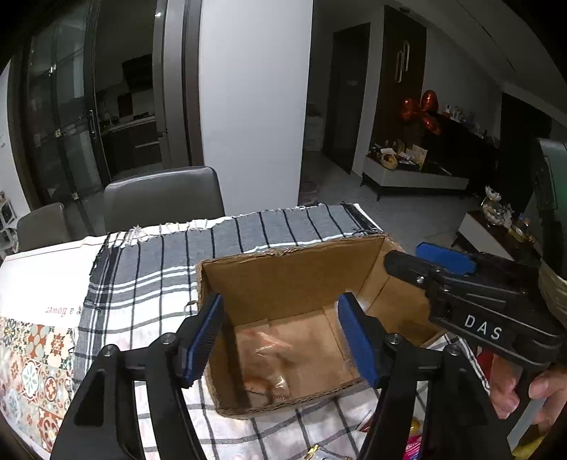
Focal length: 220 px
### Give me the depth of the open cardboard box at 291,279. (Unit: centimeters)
Depth: 25.7 cm.

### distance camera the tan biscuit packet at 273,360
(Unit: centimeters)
Looks like 26.3 cm.

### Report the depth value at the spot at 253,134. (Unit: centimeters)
111.2 cm from the camera.

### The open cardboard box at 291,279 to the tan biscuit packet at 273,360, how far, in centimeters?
About 11.9 cm, straight-line.

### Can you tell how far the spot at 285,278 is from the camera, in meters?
The camera is 0.253 m from the spot at 285,278.

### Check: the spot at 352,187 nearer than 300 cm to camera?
Yes.

